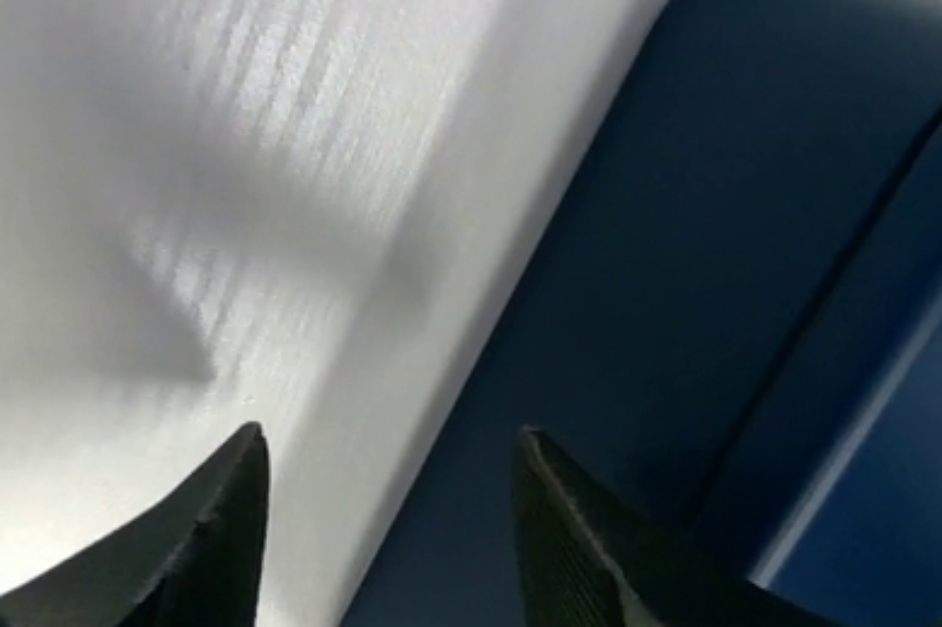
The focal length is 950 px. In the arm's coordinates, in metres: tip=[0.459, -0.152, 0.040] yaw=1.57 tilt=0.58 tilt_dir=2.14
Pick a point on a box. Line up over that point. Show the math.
Box: pixel (795, 303)
Going straight down, the gripper lands at: (325, 374)
Offset right in the picture ~ 0.048 m
Offset up in the picture ~ 0.029 m
Picture right, in the arm's axes = (cos(yaw), sin(yaw)) = (cos(1.57), sin(1.57)) = (0.001, 1.000)
Picture up, in the arm's axes = (-sin(yaw), cos(yaw)) = (-1.000, 0.001)
Move = offset right * picture right + offset up * picture up = 0.048 * (0.001, 1.000) + 0.029 * (-1.000, 0.001) = (-0.029, 0.048) m
New position = tip + move = (0.459, -0.152) + (-0.029, 0.048) = (0.430, -0.104) m
Distance to move = sqrt((-0.029)**2 + 0.048**2) = 0.056 m
Lined up already (within 0.02 m)? 0.056 >= 0.02, so no
